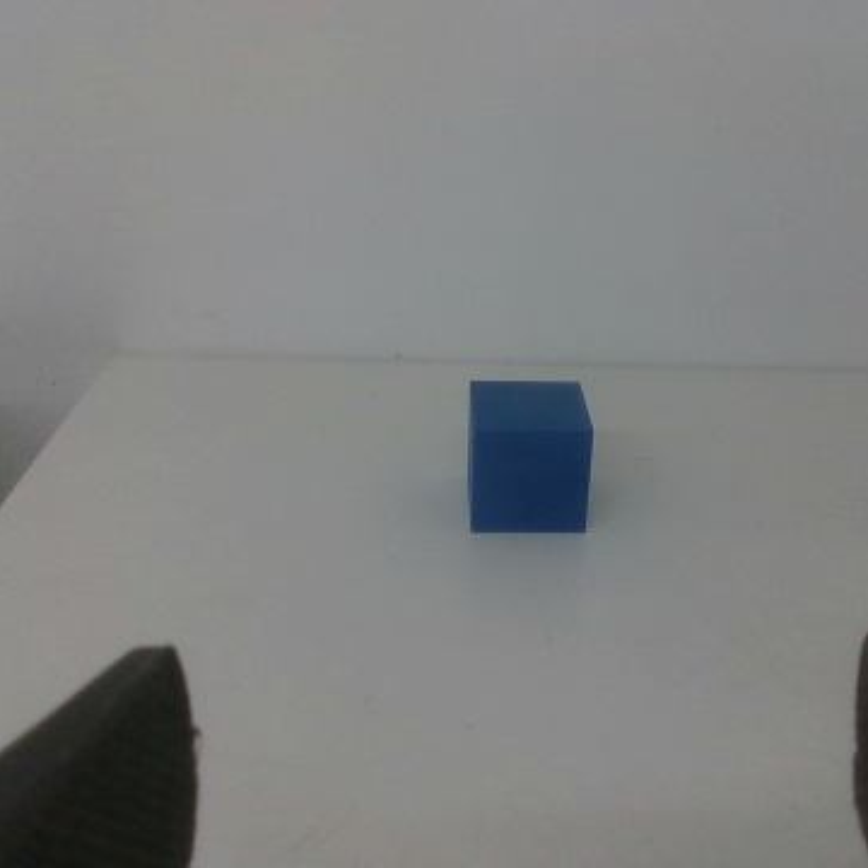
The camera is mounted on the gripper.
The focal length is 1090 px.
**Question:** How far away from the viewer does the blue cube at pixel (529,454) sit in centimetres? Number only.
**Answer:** 46.7

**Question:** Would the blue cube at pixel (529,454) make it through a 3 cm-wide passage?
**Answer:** no

